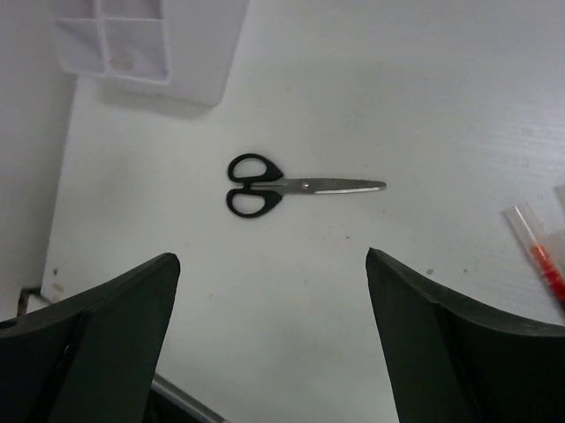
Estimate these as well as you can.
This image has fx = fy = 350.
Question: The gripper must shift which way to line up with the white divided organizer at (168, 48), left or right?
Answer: left

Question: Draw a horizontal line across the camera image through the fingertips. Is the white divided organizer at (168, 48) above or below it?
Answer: above

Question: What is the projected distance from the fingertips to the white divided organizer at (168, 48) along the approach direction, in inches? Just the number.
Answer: 8.7

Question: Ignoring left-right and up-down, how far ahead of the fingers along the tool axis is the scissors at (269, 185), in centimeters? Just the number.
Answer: 15.5

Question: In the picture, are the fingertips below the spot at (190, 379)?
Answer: no

